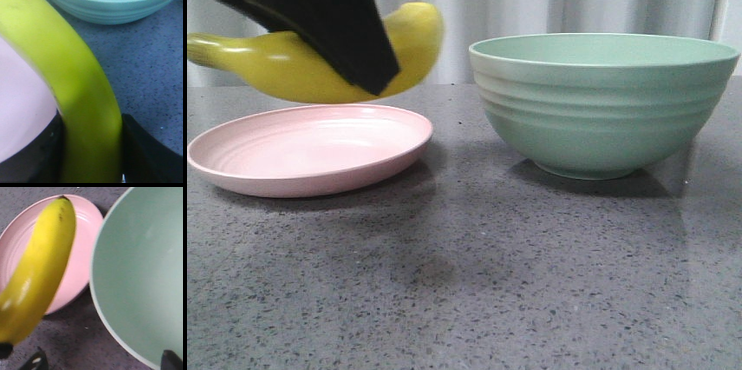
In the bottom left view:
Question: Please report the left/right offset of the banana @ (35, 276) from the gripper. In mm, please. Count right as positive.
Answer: -55

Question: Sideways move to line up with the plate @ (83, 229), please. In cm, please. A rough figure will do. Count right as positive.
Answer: -2

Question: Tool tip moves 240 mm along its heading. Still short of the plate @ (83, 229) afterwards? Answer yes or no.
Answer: Yes

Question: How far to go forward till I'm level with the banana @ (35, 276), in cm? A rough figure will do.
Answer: 11

